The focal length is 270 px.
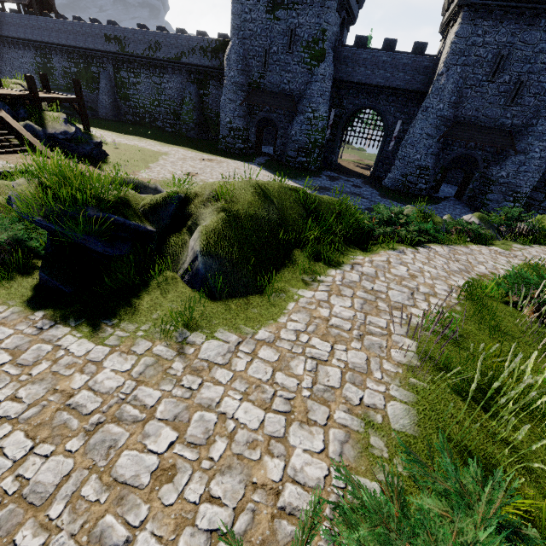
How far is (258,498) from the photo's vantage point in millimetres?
2705

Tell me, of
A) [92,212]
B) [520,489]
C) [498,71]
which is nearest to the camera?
[520,489]

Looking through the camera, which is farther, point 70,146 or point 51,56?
point 51,56

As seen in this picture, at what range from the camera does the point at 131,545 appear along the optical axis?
237cm

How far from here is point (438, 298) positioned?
5906mm

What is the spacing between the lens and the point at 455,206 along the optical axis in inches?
991

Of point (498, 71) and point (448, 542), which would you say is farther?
point (498, 71)

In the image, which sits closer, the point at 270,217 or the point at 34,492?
the point at 34,492

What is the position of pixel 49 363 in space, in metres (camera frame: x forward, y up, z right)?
(3.85, -1.28, -3.16)

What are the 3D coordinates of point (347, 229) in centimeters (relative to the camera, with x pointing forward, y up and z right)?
(807, 127, 221)

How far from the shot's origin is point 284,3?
80.0 ft

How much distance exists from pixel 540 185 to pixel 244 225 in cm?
3343

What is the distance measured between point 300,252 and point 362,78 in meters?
29.2

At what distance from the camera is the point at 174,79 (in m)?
33.9

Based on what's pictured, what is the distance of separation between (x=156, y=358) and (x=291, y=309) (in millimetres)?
2440

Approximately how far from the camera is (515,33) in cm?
2061

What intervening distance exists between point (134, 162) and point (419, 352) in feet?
78.6

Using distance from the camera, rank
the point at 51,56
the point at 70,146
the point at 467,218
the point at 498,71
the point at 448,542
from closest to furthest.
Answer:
the point at 448,542 < the point at 467,218 < the point at 70,146 < the point at 498,71 < the point at 51,56

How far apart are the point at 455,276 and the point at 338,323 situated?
442cm

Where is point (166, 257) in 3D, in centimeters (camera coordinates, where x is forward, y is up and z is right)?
(601, 35, -234)

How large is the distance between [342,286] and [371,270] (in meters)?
1.17

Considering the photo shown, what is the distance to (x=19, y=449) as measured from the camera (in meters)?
2.93

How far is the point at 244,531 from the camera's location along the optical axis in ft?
8.18
